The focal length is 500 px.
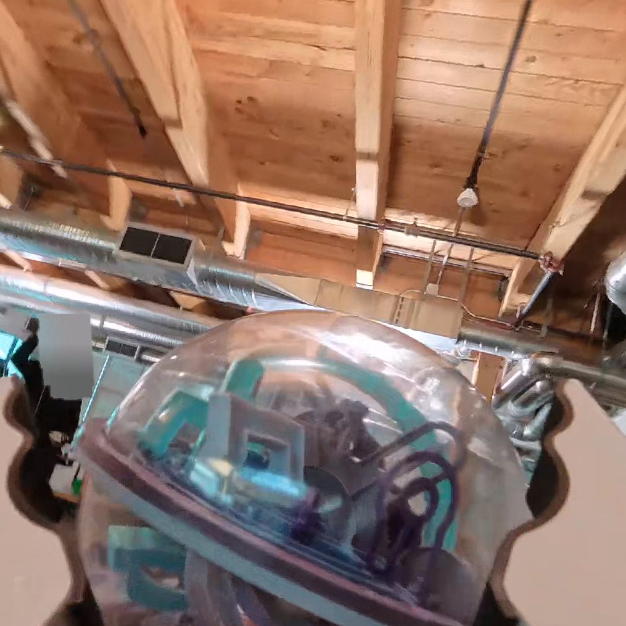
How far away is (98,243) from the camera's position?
448.1cm

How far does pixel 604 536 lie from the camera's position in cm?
7.6

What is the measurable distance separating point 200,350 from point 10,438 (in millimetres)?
84

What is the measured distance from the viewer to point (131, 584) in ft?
0.427

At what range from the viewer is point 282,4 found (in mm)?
2941

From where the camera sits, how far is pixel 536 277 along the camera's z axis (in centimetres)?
375.8

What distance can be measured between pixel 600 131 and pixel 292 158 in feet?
6.492

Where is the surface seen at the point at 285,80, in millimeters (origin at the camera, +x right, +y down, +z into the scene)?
(-181, -1357, 3380)

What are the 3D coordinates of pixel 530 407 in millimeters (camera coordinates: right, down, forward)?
(1899, 871, 4359)

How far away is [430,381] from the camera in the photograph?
6.77 inches

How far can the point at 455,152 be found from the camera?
11.468ft

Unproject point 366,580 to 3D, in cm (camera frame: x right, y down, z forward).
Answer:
(1.3, 6.7, 11.3)

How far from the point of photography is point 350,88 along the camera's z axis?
327.4cm

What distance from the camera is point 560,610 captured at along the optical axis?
63 mm
